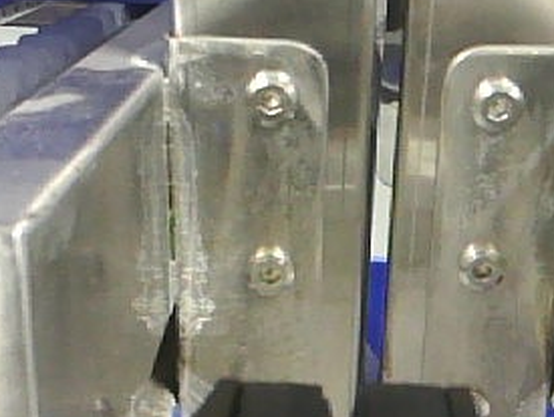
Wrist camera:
**Tell me the distance from the camera to pixel column 448, row 113. In centimetres, please.**
About 25.1 centimetres.

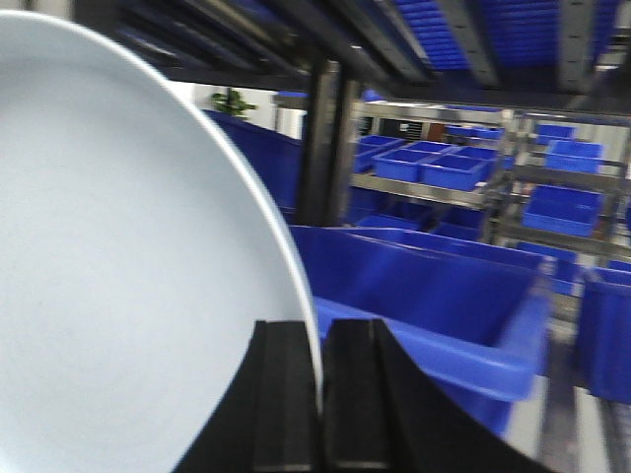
**Tell me the distance from the camera to pixel column 356, row 338. In centimetres, please.**
About 11.0 centimetres.

